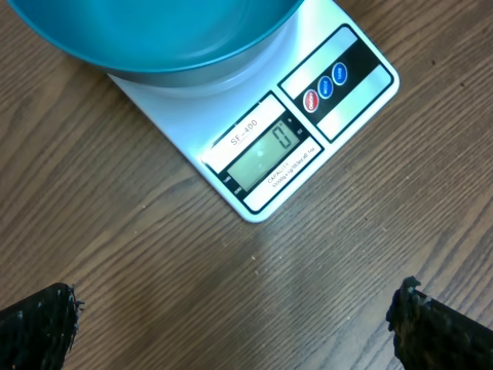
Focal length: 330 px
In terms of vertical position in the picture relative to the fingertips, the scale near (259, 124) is further up.
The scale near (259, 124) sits 153 mm from the gripper's fingertips.
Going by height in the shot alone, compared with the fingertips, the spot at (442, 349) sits lower.
